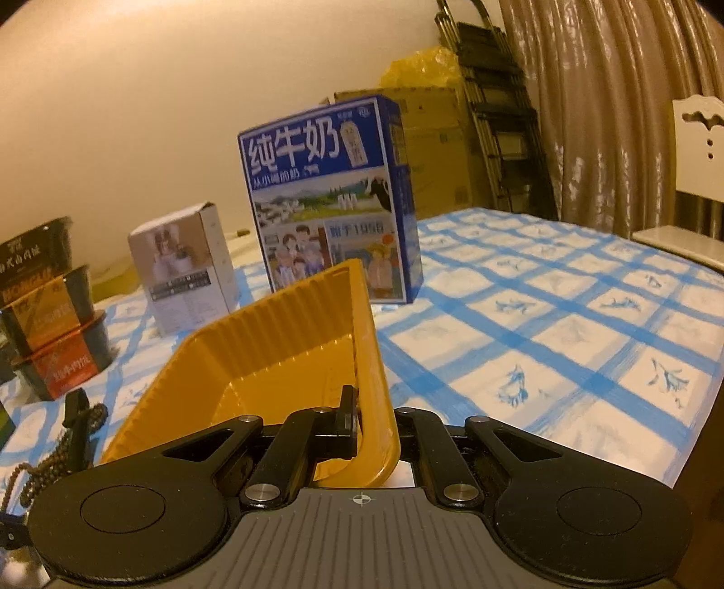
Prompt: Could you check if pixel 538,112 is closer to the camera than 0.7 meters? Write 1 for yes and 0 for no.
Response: 0

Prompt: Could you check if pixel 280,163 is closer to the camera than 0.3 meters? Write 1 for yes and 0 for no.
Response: 0

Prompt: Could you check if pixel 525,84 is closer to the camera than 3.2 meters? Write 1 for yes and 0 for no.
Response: 1

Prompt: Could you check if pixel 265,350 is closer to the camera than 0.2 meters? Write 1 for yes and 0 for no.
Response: 0

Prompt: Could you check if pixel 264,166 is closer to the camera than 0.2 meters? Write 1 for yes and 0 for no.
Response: 0

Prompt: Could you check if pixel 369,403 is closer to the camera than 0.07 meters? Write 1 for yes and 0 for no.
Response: 0

